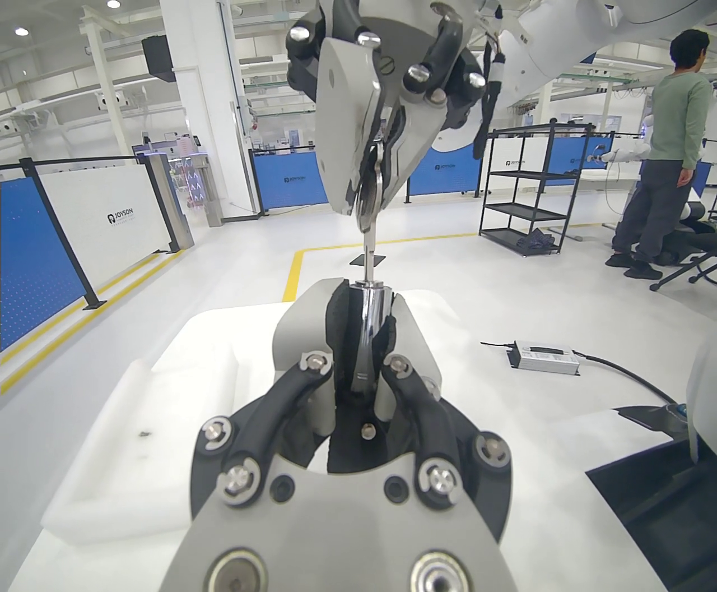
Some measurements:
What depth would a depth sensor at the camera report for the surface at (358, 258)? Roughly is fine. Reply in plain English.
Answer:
Roughly 9 ft.
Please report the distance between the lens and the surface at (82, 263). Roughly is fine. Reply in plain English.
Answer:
The surface at (82, 263) sits about 7 ft away.
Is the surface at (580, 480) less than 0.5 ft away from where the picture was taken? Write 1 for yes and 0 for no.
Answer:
0
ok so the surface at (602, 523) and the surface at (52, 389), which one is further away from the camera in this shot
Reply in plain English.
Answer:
It's the surface at (52, 389).
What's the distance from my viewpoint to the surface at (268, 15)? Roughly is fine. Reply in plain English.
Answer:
14 ft.
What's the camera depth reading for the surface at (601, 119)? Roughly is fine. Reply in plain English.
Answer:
I'd estimate 15 ft.
